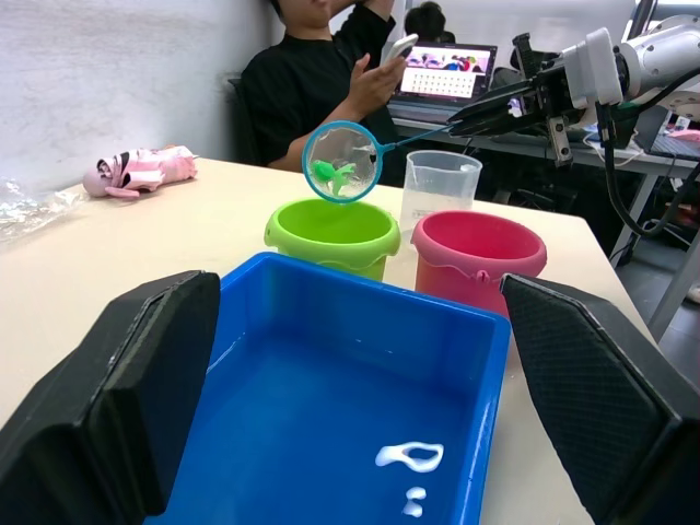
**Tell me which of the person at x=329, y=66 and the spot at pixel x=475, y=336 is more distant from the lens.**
the person at x=329, y=66

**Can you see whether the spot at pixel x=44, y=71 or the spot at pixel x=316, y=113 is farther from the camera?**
the spot at pixel x=316, y=113

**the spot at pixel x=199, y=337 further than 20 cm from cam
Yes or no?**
no

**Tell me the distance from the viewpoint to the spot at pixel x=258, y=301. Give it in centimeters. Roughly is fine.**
34 cm

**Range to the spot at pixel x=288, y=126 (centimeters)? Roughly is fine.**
104 cm

